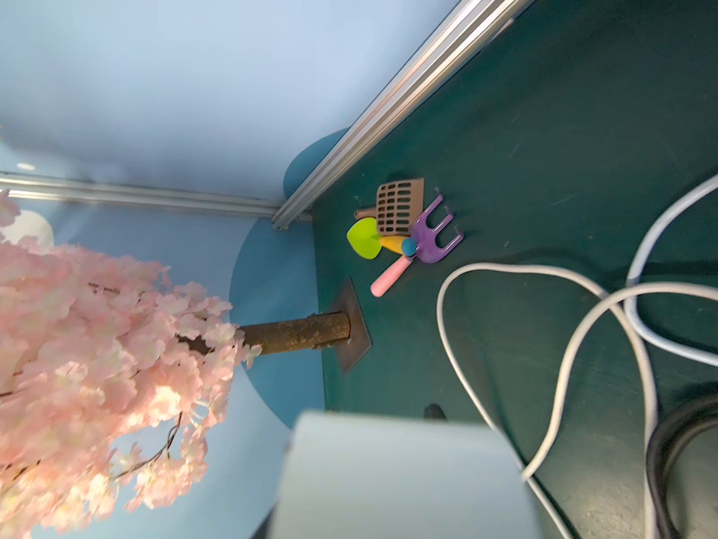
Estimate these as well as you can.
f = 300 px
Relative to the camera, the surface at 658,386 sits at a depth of 224 millimetres.
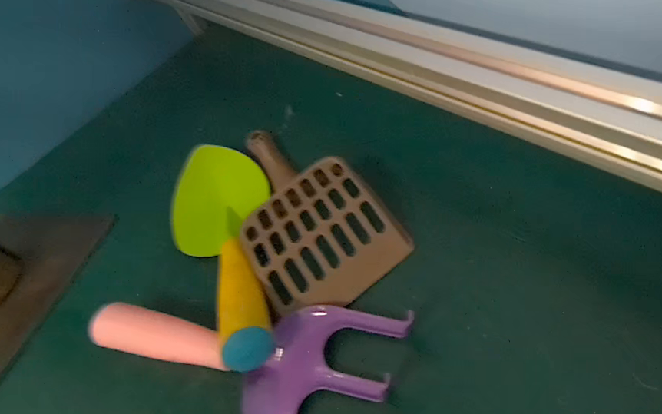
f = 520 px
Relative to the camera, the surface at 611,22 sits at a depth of 235 millimetres.
